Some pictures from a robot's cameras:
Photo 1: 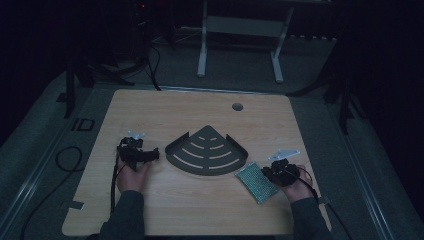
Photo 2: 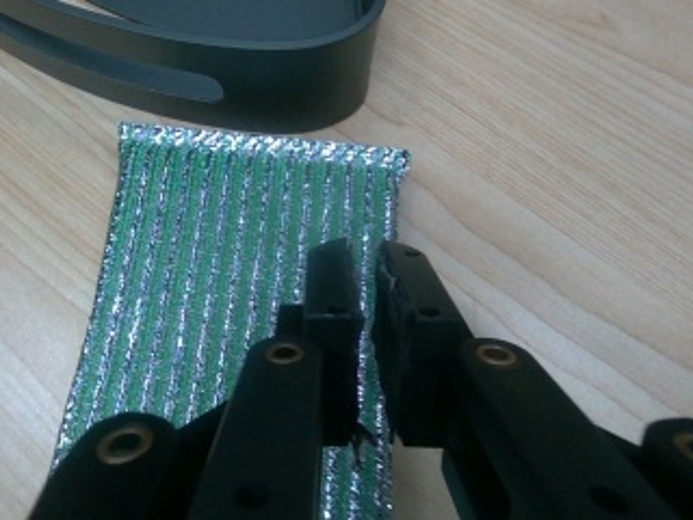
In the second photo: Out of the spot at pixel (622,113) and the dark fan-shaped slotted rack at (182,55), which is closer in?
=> The dark fan-shaped slotted rack at (182,55).
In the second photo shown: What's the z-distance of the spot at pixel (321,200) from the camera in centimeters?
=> Approximately 13.8 cm.
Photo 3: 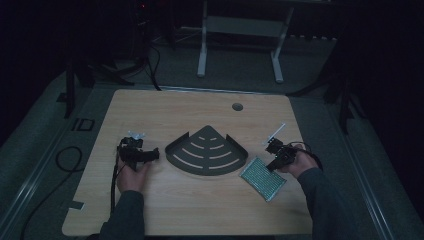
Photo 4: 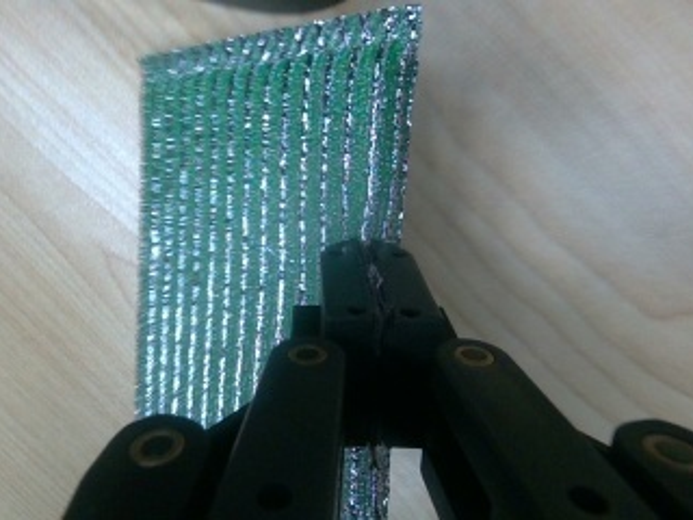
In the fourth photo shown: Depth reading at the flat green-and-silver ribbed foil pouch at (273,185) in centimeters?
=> Approximately 12.7 cm.
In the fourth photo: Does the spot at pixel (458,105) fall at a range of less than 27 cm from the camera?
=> Yes.
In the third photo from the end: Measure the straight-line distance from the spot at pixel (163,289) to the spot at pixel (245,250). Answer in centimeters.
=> Approximately 2.4 cm.
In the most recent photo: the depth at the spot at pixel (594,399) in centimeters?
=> Approximately 16.4 cm.
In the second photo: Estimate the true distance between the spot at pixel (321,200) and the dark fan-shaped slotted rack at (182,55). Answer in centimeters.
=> Approximately 5.7 cm.
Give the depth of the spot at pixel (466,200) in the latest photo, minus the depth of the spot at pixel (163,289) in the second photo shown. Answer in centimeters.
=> 3.4 cm.
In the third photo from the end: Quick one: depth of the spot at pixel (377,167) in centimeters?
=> Approximately 14.5 cm.
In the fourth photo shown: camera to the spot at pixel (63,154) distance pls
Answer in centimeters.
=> Approximately 15.4 cm.
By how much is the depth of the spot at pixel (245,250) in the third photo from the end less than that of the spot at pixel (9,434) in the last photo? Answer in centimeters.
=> 3.9 cm.
